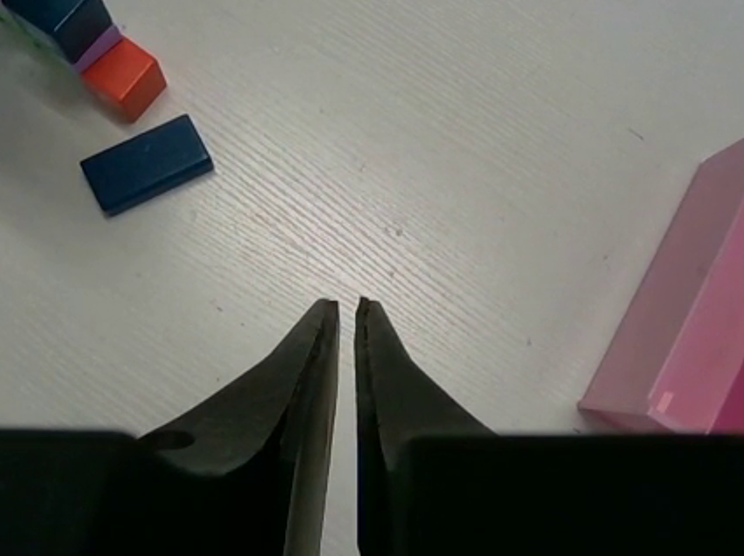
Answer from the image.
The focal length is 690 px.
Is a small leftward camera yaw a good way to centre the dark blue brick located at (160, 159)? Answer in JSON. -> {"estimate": "yes"}
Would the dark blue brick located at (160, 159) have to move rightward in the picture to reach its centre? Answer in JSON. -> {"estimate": "yes"}
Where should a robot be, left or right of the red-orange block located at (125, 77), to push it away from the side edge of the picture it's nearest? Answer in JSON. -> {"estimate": "left"}
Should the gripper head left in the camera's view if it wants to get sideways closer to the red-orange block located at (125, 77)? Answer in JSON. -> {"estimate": "yes"}
